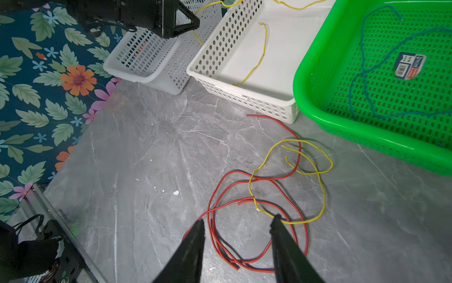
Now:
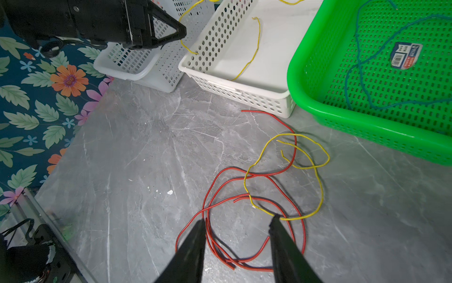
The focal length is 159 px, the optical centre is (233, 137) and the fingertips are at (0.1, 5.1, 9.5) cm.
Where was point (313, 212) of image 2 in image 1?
[315, 217]
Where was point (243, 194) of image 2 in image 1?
[248, 197]
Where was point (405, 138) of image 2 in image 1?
[406, 149]
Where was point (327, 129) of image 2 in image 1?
[331, 136]
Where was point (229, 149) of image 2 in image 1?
[234, 152]
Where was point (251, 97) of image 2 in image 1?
[257, 102]
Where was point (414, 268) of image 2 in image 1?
[413, 275]
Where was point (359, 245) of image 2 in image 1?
[360, 250]
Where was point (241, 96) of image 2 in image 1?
[247, 101]
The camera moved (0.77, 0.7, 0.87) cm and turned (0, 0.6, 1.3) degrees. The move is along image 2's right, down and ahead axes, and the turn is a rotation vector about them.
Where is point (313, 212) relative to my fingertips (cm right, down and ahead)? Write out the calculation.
In image 1: (315, 217)
Lens distortion: small
With the camera's turn undone = (315, 217) rotated by (0, -0.6, -1.3) degrees = (315, 215)
Shift in y = 215 - 212 = 3 px, too small to triangulate
Depth by eye ~ 22.9 cm
Right of the camera ~ 11.5 cm
Down from the camera ~ 10.1 cm
From the fingertips = (right, down, depth) - fingertips = (11.5, 10.1, 22.9) - (0.1, 5.1, 9.5) = (11.4, 5.0, 13.4) cm
Between the fingers? no
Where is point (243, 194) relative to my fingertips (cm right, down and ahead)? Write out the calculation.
In image 1: (248, 197)
Lens distortion: small
With the camera's turn undone = (248, 197) rotated by (0, -0.6, -1.3) degrees = (248, 197)
Shift in x = 248 - 243 = 5 px, too small to triangulate
Depth by eye ~ 26.1 cm
Right of the camera ~ 1.8 cm
Down from the camera ~ 8.8 cm
From the fingertips = (right, down, depth) - fingertips = (1.8, 8.8, 26.1) - (0.1, 5.1, 9.5) = (1.7, 3.7, 16.6) cm
Between the fingers? no
